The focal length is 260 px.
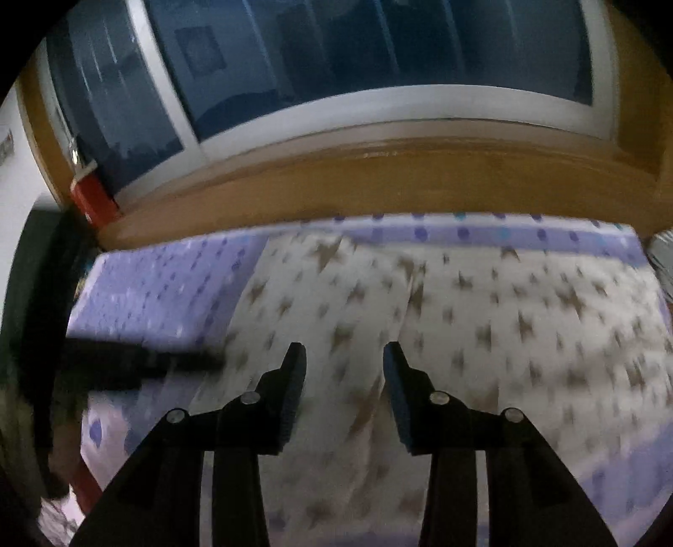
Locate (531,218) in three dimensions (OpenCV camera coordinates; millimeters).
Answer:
(164, -56, 174)

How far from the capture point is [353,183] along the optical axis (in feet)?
0.779

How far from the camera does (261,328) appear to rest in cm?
17.0

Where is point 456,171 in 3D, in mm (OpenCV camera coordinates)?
(107, -104, 208)

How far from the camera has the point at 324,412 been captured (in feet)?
0.399

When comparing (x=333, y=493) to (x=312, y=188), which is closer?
(x=333, y=493)

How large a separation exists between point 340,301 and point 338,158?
140 mm

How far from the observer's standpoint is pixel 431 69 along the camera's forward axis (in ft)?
0.695

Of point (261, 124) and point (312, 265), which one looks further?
point (261, 124)

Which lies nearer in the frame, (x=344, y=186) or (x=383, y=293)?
(x=383, y=293)

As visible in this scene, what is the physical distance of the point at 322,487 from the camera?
3.69 inches

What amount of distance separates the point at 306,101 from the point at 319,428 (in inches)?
13.59

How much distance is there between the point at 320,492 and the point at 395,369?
0.238 ft

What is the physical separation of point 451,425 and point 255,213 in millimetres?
281

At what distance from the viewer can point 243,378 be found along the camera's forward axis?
0.146 meters

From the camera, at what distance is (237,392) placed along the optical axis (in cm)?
14.0

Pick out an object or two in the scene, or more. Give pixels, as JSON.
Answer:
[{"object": "window", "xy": [358, 55]}]

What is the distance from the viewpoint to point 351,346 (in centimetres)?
14.3
